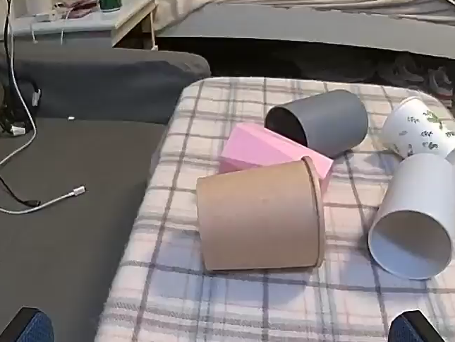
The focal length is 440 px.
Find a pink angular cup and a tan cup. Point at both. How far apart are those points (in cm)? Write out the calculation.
Pink angular cup: pixel (271, 150), depth: about 38.5 cm
Tan cup: pixel (261, 217), depth: about 30.3 cm
Difference across the image: about 5.8 cm
Depth difference = 38.5 - 30.3 = 8.2 cm
Straight-line distance = sqrt(difference across the image^2 + depth difference^2) = sqrt(5.8^2 + 8.2^2) = 10.0 cm
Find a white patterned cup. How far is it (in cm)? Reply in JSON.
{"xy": [422, 131], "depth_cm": 42.4}
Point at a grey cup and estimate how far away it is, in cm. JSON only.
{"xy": [321, 121], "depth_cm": 42.7}
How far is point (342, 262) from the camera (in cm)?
35.2
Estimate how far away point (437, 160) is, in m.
0.35
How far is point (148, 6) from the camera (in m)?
1.35
